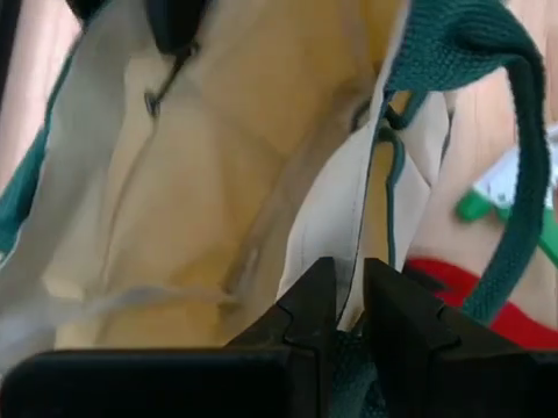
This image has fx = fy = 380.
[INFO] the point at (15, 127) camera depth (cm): 30.1
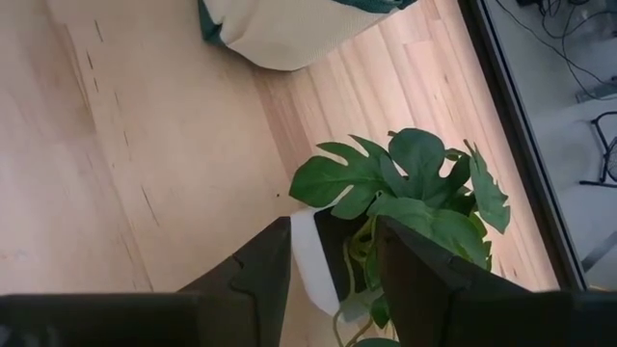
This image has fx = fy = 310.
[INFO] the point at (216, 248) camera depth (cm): 21.0
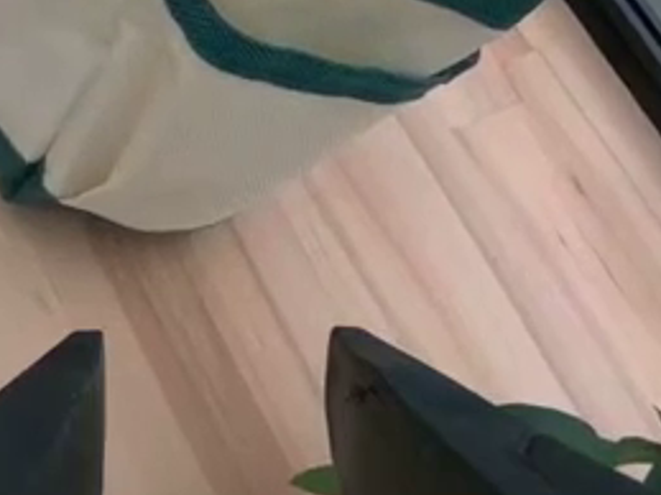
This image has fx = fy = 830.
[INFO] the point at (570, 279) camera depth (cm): 36.1
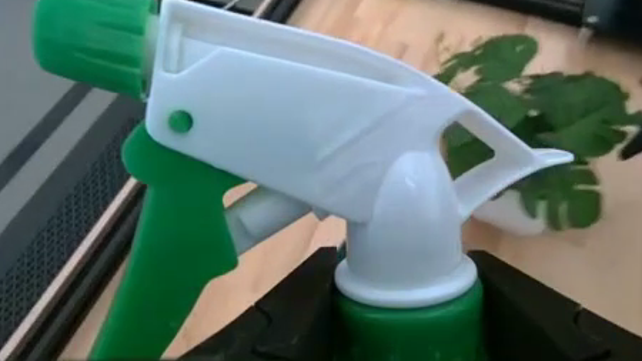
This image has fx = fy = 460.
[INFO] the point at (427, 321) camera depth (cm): 7.9
